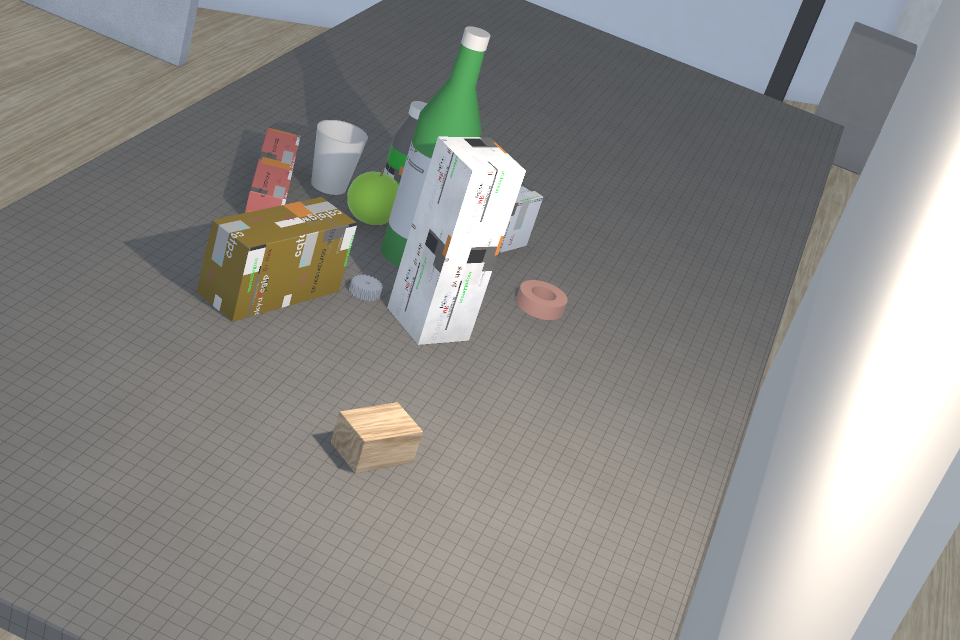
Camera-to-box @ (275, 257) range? Approximately 1.51 m
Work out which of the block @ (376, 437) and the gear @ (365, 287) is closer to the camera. The block
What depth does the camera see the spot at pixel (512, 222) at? Approximately 1.81 m
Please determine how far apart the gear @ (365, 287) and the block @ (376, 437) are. Approximately 0.32 m
